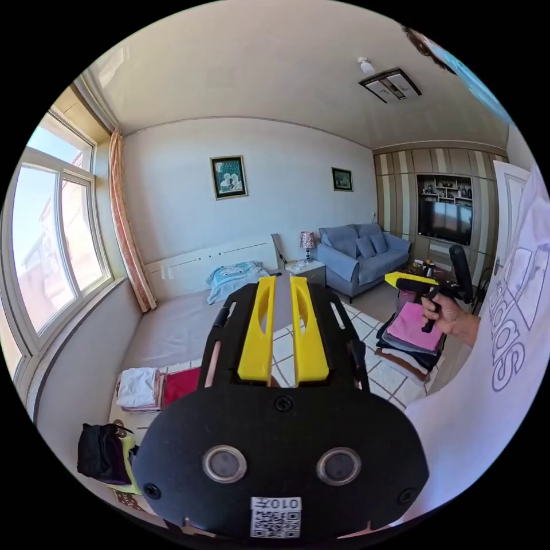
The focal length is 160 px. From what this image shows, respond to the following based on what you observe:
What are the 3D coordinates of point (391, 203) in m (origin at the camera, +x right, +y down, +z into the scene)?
(3.285, -2.208, 3.601)

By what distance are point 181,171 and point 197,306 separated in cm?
212.2

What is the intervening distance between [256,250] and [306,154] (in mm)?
2228

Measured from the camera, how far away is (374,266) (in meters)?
2.698

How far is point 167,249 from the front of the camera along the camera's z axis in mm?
2201

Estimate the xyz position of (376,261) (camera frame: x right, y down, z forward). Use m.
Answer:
(2.029, -0.392, 2.896)

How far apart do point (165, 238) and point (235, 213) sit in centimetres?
121.9

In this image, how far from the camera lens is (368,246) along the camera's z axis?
3.276 metres

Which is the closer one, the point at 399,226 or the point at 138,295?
the point at 138,295

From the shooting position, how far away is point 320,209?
3144mm

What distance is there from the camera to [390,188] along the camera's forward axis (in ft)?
11.351

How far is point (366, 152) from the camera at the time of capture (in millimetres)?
3258

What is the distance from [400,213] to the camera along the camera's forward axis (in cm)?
344.8

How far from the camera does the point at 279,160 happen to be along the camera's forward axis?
2.473 meters

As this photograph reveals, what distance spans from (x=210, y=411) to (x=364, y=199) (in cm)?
487.4

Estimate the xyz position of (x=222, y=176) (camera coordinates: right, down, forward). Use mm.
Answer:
(-875, -1701, 2210)

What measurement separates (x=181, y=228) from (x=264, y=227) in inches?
55.63

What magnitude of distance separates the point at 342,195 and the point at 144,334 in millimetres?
4535

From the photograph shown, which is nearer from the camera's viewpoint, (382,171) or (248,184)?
(248,184)

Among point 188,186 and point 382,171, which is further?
point 382,171

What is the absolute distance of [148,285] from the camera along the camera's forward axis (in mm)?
2152
